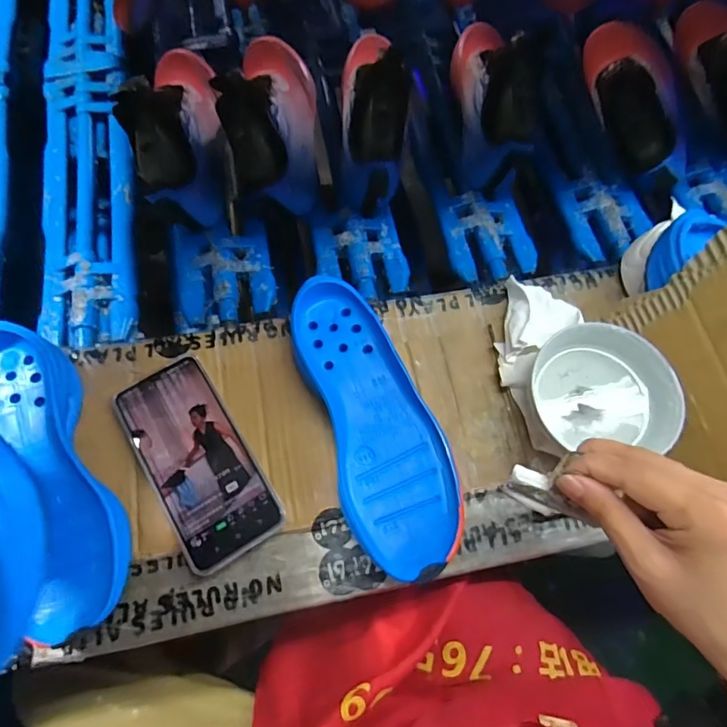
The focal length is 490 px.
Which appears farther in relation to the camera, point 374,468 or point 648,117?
point 648,117

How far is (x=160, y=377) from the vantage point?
0.405m

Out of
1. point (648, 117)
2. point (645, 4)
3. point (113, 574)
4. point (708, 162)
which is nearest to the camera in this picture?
point (113, 574)

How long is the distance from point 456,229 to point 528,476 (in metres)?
0.308

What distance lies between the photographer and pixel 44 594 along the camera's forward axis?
33.4 cm

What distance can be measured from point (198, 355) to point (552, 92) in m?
0.520

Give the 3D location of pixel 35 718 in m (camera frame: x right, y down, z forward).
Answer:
(-0.311, 0.337, 0.463)

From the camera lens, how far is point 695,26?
62.5cm

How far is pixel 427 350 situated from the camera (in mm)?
435

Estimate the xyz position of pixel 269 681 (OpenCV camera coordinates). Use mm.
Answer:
(-87, 297, 454)

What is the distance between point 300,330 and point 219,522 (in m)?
0.160

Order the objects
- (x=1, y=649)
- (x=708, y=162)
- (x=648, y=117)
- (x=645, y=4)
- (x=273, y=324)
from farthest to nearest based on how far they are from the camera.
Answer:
(x=645, y=4) → (x=708, y=162) → (x=648, y=117) → (x=273, y=324) → (x=1, y=649)

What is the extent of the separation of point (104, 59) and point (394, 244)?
0.440 m

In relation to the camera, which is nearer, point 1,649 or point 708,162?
point 1,649

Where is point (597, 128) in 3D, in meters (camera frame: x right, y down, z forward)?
(0.273, -0.275, 0.569)

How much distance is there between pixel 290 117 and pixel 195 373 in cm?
28.9

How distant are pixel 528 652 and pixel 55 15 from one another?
0.912m

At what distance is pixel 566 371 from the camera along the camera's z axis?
401mm

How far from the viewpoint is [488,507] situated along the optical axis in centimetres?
39.5

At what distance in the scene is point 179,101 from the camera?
0.480m

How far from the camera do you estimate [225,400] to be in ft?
1.339

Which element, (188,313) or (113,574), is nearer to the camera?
(113,574)

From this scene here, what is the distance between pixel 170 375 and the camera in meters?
0.406
